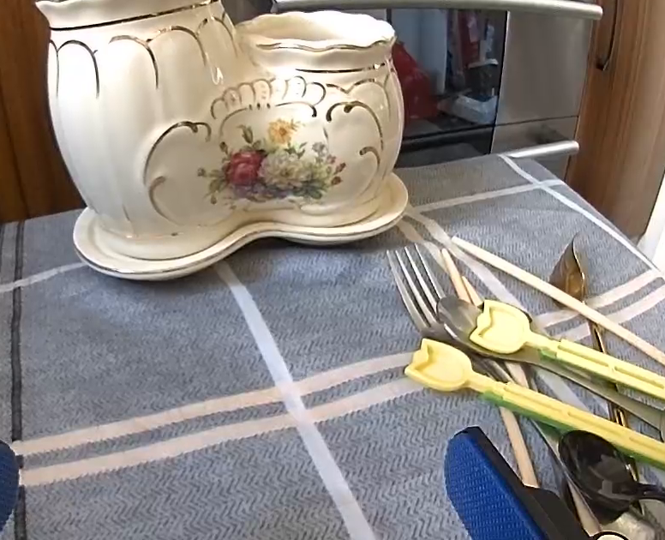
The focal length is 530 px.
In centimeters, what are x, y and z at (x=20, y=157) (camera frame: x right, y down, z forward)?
(-27.7, -10.6, 40.8)

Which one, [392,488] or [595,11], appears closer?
[392,488]

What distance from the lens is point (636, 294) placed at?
275 millimetres

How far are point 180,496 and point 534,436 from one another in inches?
5.52

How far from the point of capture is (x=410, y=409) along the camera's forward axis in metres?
0.208

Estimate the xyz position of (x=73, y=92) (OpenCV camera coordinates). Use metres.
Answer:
(-0.103, -0.075, 0.188)

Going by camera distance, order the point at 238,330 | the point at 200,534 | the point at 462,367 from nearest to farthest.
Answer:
1. the point at 200,534
2. the point at 462,367
3. the point at 238,330

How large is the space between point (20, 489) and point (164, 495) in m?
0.057

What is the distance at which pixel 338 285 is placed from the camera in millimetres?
269

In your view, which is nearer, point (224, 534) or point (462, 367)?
point (224, 534)

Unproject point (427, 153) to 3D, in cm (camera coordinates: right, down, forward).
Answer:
(12.4, -14.7, 65.8)

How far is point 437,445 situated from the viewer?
0.639ft

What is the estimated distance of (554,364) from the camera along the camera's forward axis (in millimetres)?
219

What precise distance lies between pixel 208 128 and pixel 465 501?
17.2 centimetres

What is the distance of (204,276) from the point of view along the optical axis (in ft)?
0.873

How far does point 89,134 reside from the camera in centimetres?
19.7

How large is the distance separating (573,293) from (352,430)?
143 mm

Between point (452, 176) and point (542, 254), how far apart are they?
9.9 cm

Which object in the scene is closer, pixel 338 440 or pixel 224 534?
pixel 224 534

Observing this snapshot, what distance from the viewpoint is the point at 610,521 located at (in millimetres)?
160

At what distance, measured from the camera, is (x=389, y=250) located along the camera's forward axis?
0.938ft

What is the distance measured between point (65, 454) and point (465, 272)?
0.713ft

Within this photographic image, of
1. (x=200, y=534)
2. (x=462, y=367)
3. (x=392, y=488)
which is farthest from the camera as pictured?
(x=462, y=367)
